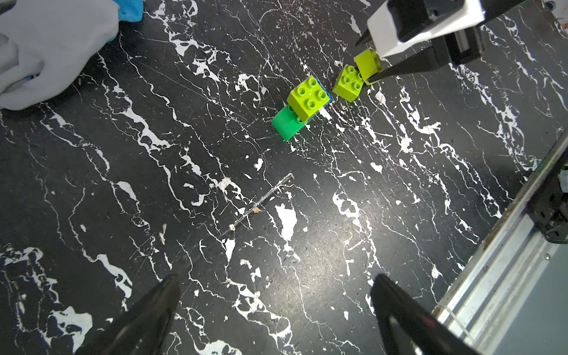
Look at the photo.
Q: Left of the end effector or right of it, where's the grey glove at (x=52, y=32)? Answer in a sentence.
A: Relative to the end effector, the grey glove at (x=52, y=32) falls on the left.
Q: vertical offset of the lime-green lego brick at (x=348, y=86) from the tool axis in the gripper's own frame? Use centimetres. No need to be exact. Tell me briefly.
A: You'd move 7 cm up.
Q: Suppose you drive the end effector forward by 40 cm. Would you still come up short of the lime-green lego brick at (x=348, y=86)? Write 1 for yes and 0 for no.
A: 0
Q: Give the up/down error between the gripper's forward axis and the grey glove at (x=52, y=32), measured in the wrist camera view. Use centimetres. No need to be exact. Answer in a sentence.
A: The up/down offset of the grey glove at (x=52, y=32) from the tool axis, in the gripper's own frame, is 12 cm up.
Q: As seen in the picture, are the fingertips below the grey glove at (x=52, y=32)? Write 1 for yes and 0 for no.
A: 1.
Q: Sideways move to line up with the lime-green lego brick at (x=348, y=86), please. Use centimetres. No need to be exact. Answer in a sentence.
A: Relative to the jaws, the side-to-side position of the lime-green lego brick at (x=348, y=86) is 9 cm to the right.
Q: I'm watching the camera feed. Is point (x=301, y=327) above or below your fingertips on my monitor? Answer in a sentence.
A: Point (x=301, y=327) appears below the fingertips in the image.
